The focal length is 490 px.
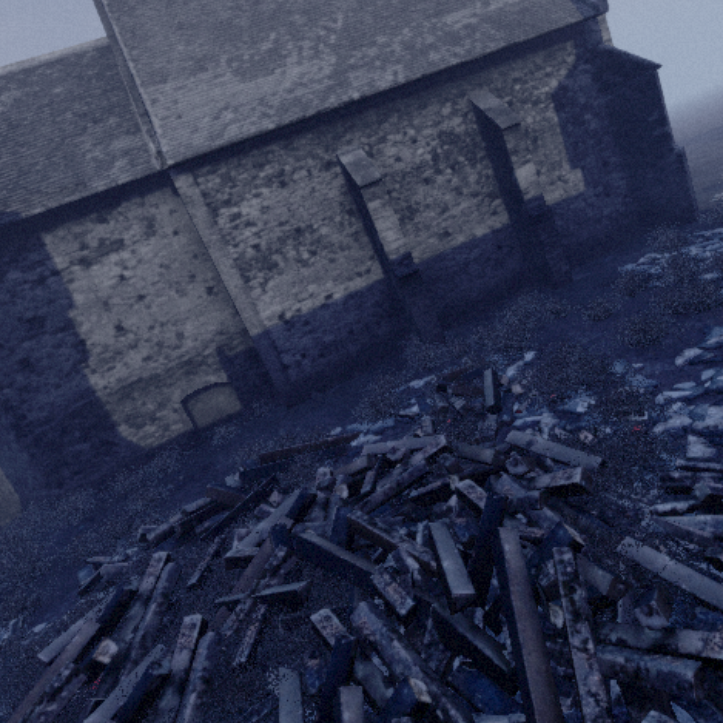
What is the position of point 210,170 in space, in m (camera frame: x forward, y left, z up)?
(12.68, 3.77, 4.88)

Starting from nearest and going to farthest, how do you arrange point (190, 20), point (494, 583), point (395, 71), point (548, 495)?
point (494, 583) < point (548, 495) < point (395, 71) < point (190, 20)

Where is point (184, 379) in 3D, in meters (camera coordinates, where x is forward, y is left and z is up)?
(14.20, 4.78, -0.46)

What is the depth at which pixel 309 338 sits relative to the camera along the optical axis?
13.9 metres

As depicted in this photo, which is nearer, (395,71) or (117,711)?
(117,711)

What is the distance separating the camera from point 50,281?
1307cm

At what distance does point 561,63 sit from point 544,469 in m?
13.6

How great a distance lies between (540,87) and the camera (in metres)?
13.9

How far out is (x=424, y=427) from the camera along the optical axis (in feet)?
27.3

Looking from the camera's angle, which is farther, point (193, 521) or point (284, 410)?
point (284, 410)

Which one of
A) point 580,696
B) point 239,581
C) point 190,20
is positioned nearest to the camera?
point 580,696

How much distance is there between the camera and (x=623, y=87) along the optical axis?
1382cm

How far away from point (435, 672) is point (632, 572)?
191 centimetres

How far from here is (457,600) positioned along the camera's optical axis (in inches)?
177

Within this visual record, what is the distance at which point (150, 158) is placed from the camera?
41.9 feet

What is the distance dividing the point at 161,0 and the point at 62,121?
14.9 feet

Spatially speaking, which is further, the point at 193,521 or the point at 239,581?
the point at 193,521

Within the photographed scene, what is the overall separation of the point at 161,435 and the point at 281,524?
29.2 feet

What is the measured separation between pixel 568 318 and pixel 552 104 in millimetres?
7427

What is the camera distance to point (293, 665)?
498 cm

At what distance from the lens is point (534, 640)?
3.92 m

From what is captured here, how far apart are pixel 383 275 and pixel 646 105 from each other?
9546mm

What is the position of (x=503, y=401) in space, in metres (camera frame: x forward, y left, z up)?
(8.46, -2.51, -0.69)
